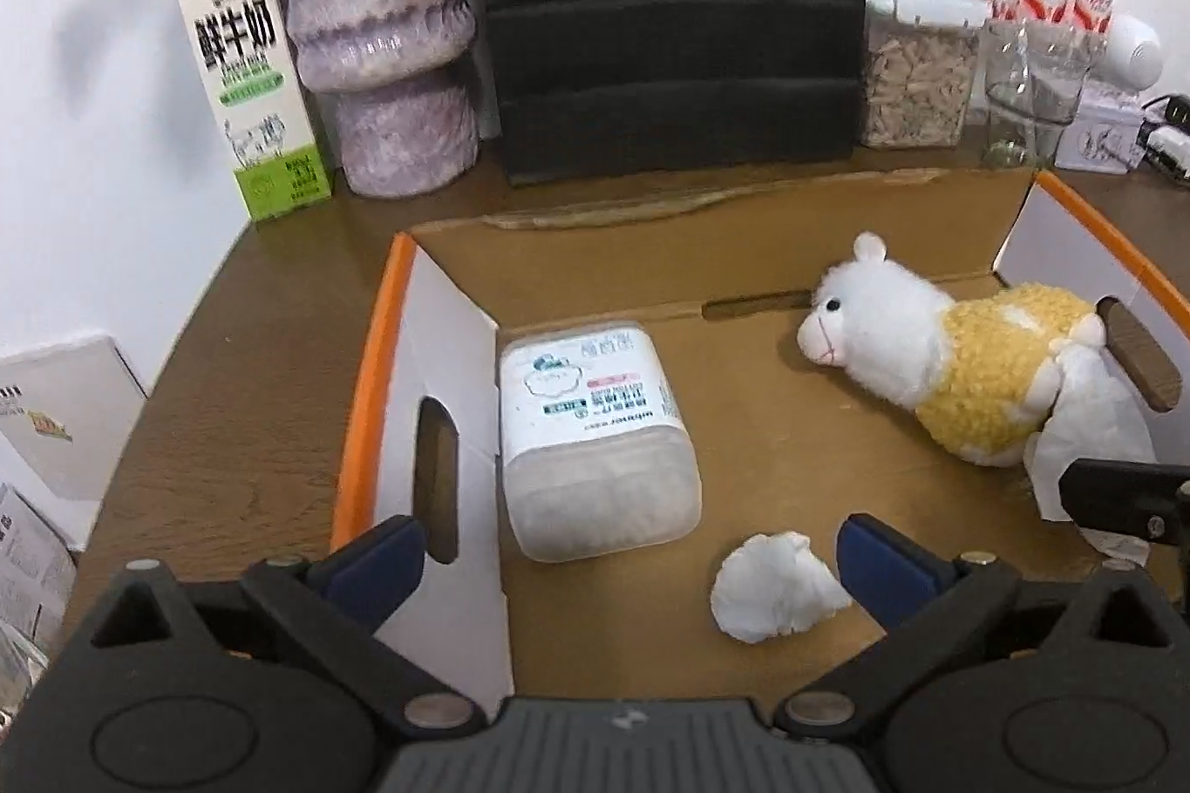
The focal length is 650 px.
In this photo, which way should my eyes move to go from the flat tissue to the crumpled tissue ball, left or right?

left

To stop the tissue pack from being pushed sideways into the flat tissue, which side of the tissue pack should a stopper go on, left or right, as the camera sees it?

right

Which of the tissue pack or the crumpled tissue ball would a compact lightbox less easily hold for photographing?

the tissue pack

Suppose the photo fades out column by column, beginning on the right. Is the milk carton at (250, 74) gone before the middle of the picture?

no

